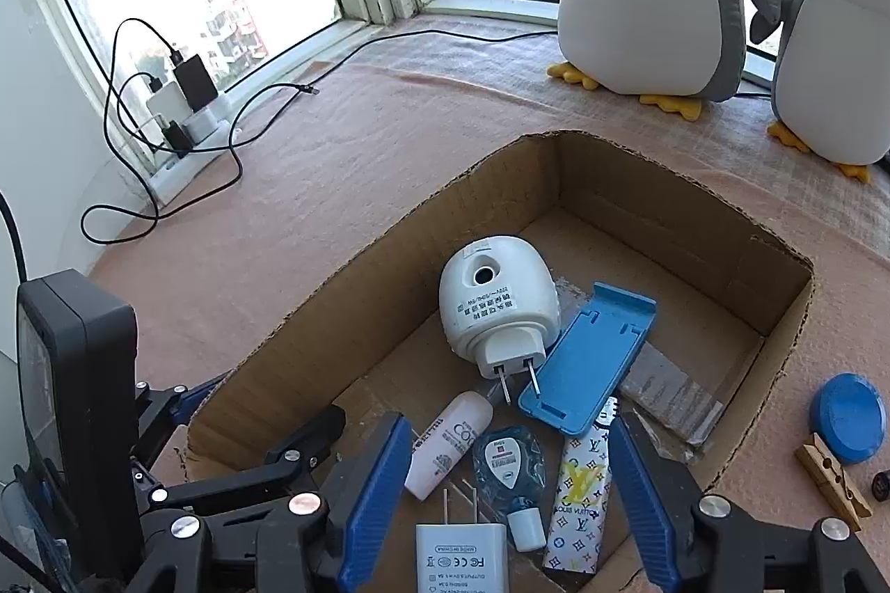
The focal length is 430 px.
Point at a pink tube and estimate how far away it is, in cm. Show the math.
Location: (448, 445)
Edge pixels: (427, 428), (462, 457)
Apparent size = sqrt((462 - 427)**2 + (457 - 428)**2) = 45 px
Actual size ~ 2.0 cm
Depth = focal length * actual size / apparent size = 430 * 2.0 / 45 = 19.1 cm
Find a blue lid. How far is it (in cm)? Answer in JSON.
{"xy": [847, 417], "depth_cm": 16.5}
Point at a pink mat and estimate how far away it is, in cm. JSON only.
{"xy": [367, 161], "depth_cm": 33.3}
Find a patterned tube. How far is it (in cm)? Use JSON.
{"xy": [579, 506], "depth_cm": 16.4}
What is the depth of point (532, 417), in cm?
19.1
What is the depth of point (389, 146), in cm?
33.9
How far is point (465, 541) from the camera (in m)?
0.148
